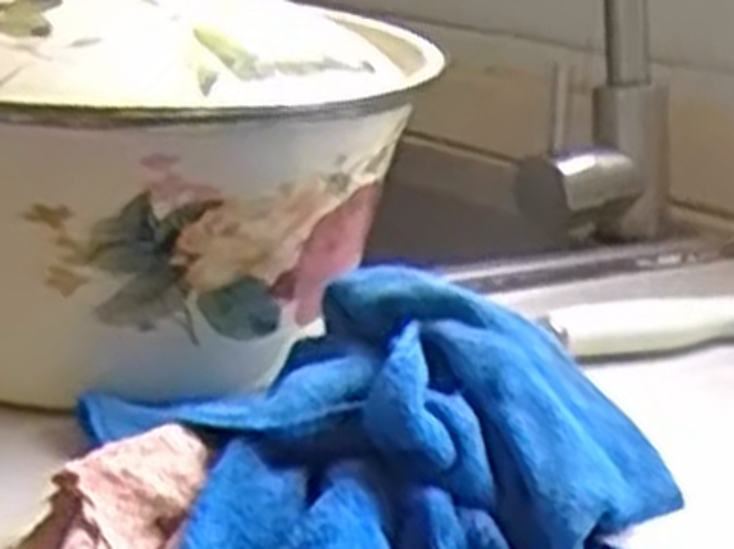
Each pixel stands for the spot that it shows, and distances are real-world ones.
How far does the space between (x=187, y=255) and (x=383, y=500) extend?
0.367ft

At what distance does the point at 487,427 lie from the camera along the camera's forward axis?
1.298 feet

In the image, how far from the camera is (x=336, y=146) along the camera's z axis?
0.475 metres

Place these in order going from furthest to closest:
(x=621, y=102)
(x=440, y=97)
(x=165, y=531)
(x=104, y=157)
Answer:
1. (x=440, y=97)
2. (x=621, y=102)
3. (x=104, y=157)
4. (x=165, y=531)

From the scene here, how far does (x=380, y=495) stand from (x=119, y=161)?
125 millimetres

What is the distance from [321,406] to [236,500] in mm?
35

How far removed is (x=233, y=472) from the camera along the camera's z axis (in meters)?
0.384

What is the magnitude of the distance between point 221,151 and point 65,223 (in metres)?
0.050

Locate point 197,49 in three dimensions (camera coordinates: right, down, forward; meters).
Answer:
(-0.054, -0.071, 0.473)

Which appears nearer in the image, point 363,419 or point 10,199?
point 363,419

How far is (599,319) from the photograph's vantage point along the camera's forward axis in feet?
1.923

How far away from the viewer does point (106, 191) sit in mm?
439

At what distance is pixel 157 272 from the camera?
462mm

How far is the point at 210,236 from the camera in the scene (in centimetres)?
46.0

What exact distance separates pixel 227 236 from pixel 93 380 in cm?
6.6

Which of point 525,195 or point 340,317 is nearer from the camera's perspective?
point 340,317

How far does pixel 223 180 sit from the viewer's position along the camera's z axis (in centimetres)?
45.3

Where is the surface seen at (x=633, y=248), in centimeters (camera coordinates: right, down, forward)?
(13.3, -1.3, 74.4)

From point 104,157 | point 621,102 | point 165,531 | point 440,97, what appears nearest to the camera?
point 165,531

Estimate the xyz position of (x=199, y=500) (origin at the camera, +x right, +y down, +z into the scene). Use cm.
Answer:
(-4.1, 5.6, 37.7)

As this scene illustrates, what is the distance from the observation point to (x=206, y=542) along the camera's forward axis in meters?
0.369

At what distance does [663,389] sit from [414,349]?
21.4 centimetres

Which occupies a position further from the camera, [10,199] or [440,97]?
[440,97]
